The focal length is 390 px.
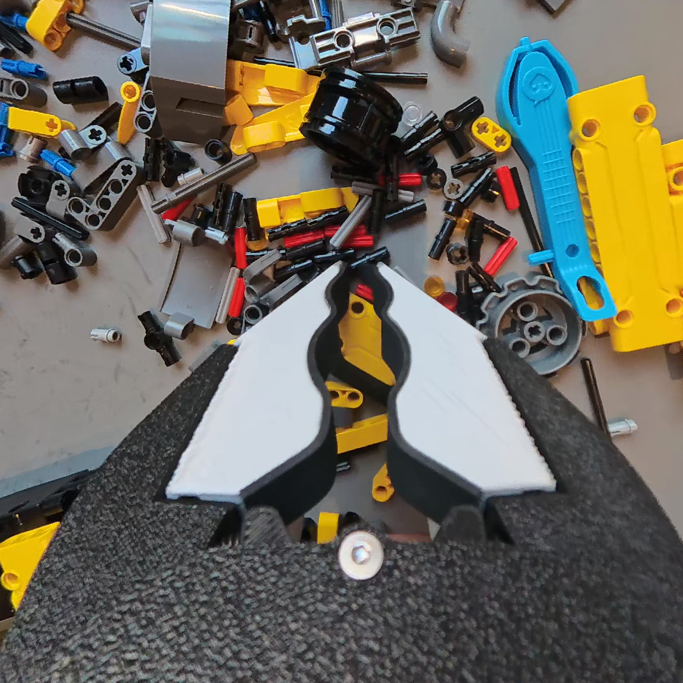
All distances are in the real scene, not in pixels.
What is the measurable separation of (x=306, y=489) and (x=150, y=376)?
125 millimetres

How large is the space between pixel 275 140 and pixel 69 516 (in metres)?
0.127

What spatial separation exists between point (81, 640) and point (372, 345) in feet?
0.376

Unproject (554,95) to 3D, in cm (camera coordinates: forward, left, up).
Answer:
(12.3, -7.4, 8.5)

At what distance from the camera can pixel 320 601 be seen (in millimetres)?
51

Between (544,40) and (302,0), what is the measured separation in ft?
0.284

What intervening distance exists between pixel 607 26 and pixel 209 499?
7.44 inches

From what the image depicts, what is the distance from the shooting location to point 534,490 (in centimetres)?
6.5

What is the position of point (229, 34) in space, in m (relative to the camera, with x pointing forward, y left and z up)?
(0.132, 0.040, 0.111)

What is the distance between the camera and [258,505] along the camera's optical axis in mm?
67

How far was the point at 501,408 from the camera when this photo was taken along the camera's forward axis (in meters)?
0.079

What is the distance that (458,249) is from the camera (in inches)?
5.63

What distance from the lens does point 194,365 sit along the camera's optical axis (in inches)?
6.37

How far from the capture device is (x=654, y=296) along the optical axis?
12.5 centimetres

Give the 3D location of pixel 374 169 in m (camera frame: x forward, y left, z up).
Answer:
(0.139, -0.013, 0.065)

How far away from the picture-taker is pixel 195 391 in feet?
0.279

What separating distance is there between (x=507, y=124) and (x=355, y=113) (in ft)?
0.185

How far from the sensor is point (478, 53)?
0.427 ft
